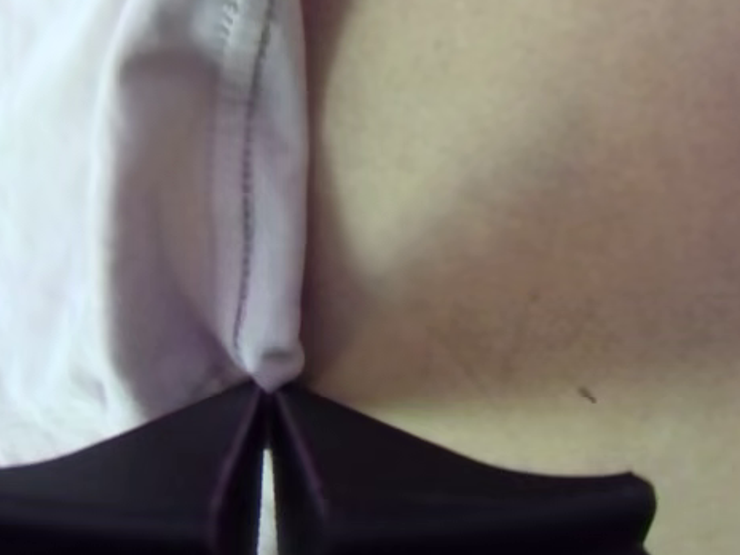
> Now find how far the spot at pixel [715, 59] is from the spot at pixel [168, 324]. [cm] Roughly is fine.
about 11 cm
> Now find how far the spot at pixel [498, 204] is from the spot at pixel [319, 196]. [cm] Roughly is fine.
about 3 cm
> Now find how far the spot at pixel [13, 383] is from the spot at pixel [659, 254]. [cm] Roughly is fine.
about 17 cm
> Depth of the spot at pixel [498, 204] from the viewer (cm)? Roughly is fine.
about 9 cm
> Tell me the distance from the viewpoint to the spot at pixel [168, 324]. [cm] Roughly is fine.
about 10 cm
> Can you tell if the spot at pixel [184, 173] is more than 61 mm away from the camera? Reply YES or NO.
YES
